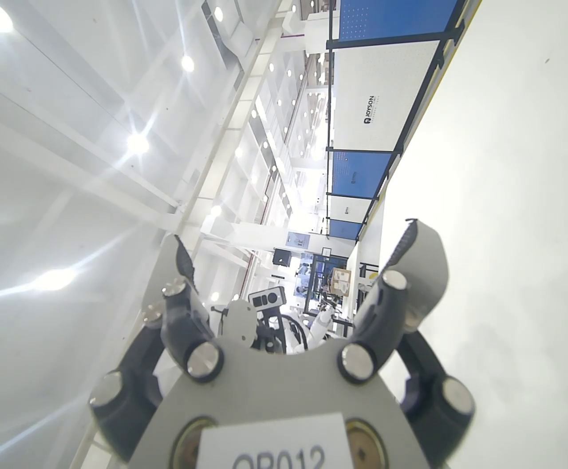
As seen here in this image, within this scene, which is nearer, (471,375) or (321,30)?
(471,375)

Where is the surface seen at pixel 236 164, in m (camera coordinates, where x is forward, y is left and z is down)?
(7.689, 1.960, -2.322)

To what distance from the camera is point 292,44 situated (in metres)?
8.463

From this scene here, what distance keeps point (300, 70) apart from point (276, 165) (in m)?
4.446

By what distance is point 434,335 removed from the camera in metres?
0.273

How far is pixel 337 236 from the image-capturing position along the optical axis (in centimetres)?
568.1

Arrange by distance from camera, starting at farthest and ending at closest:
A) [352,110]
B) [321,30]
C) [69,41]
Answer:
1. [321,30]
2. [69,41]
3. [352,110]

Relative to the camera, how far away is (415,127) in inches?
98.14

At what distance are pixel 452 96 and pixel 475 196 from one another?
20.5cm

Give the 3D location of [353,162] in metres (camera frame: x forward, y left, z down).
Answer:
(3.275, -1.095, -1.012)

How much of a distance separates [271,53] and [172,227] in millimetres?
7843

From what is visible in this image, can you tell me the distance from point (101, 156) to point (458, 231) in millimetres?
6501

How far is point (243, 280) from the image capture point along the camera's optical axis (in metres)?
8.528

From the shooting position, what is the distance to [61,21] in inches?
146.47

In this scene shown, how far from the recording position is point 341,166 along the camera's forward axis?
11.116 ft

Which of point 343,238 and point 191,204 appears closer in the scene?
point 343,238

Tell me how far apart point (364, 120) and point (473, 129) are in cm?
276.6

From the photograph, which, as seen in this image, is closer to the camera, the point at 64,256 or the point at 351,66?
the point at 351,66

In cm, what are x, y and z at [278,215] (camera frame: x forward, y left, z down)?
(948.5, 41.5, -44.8)

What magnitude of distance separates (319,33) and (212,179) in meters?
7.140

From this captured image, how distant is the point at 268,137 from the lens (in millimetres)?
8625

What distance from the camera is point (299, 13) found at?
8.535 m

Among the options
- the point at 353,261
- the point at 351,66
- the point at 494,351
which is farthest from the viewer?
the point at 351,66
